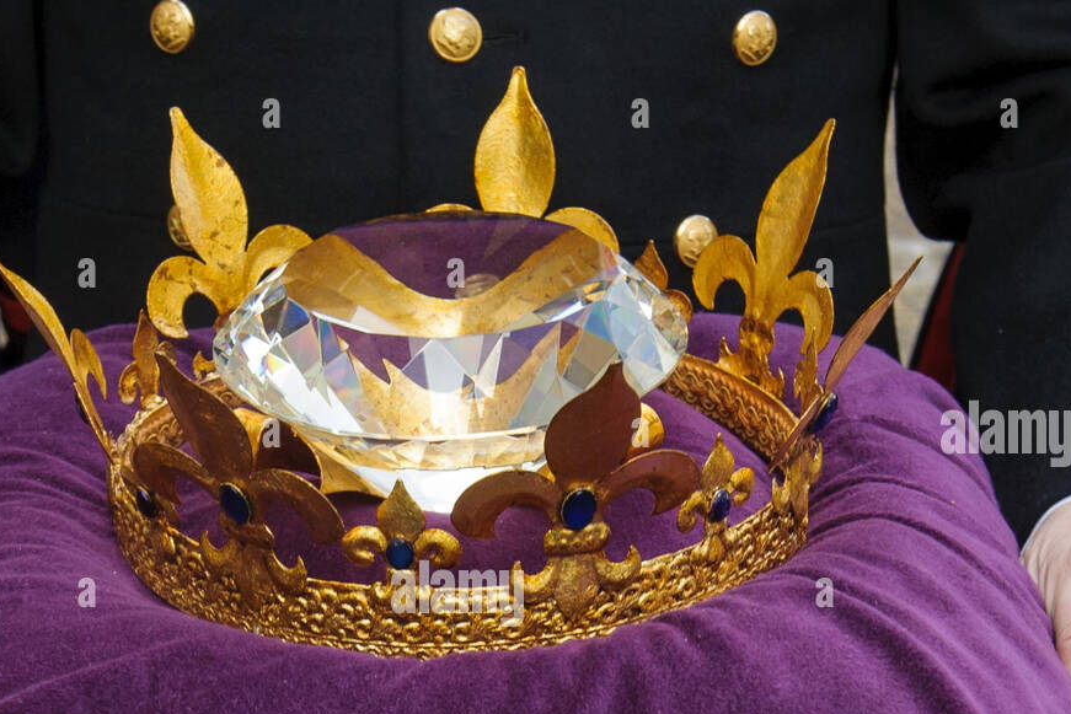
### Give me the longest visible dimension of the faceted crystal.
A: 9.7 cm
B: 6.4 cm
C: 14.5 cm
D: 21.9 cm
C

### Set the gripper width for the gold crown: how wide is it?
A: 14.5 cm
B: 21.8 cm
B

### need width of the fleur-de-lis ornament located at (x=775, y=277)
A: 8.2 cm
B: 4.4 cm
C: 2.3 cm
B

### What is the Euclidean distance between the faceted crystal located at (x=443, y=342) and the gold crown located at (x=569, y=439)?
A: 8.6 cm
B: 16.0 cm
A

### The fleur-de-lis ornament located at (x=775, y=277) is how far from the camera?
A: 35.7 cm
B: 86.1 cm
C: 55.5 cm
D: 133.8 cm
B

